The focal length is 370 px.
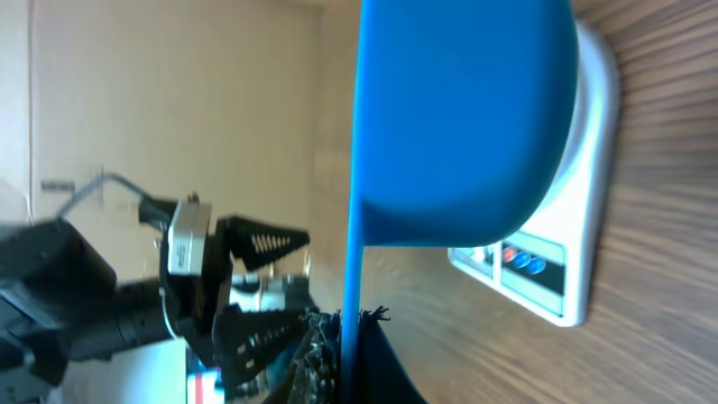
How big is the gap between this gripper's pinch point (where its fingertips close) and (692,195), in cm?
21.3

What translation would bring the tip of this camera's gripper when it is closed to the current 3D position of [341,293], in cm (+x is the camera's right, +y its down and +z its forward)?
(-3.0, 16.4, 68.4)

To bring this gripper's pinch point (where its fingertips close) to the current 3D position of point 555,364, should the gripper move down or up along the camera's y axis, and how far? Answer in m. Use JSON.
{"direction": "down", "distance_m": 0.091}

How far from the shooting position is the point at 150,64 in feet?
2.895

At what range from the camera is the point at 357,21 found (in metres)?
0.703

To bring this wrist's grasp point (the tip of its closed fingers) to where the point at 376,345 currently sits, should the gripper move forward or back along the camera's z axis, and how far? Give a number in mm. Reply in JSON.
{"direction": "back", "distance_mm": 21}

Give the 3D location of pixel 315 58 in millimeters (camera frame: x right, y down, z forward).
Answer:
(-112, -395, 1015)

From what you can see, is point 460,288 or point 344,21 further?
point 344,21

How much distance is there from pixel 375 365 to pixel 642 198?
232 mm

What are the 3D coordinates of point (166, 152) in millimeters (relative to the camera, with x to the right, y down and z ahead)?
(-484, -123, 926)

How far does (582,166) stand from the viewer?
23.3 centimetres

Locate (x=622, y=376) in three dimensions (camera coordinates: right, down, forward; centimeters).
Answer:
(17.0, 11.3, 23.1)

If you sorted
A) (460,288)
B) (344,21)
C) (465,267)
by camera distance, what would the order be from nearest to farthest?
1. (465,267)
2. (460,288)
3. (344,21)

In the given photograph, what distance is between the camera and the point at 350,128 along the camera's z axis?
2.439 ft

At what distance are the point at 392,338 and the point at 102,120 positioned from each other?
84.2 cm

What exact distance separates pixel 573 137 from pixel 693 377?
147 millimetres

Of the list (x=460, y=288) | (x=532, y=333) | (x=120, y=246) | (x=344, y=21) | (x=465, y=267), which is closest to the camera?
(x=532, y=333)

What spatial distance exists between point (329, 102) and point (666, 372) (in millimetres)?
805

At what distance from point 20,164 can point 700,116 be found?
1.161 meters

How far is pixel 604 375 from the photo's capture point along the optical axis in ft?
0.793

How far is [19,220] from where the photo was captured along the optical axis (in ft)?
2.815

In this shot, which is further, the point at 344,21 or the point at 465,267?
the point at 344,21

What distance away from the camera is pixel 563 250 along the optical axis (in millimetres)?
248

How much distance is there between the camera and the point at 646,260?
0.218 metres

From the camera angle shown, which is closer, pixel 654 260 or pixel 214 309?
pixel 654 260

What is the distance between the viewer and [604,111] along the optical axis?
0.224 m

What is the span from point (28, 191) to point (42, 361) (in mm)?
801
